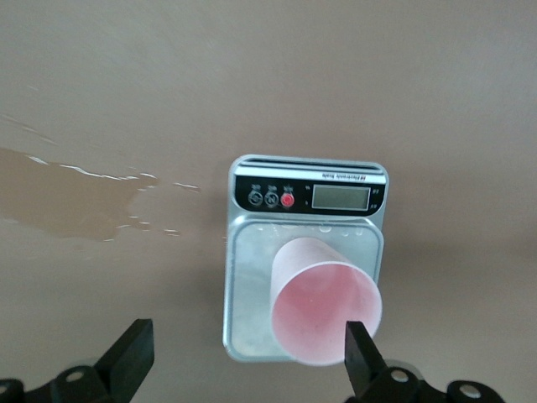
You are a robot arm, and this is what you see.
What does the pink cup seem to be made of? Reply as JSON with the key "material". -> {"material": "plastic"}
Going 70 mm along the direction the fingers point: short of the brownish spilled puddle at (x=72, y=201) still? -> Yep
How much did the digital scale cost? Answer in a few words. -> Can't tell from the photo.
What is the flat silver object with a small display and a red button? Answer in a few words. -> A digital scale.
Lateral shift needed to align the end effector with the brownish spilled puddle at (x=72, y=201) (mm)? -> Left 173 mm
Along the direction of approach, how far does the small silver scale at (x=251, y=290) lie ahead of the tips (mm)? -> 138 mm
